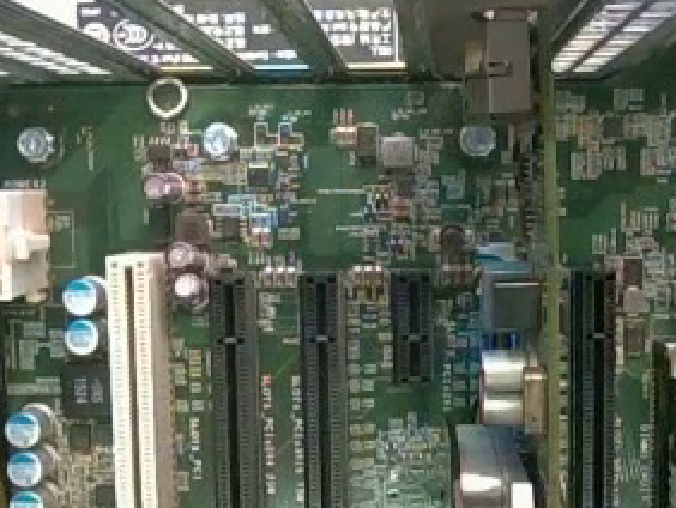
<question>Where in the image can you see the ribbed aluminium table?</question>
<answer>not in this picture</answer>
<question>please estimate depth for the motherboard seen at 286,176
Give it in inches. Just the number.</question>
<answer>8.6</answer>
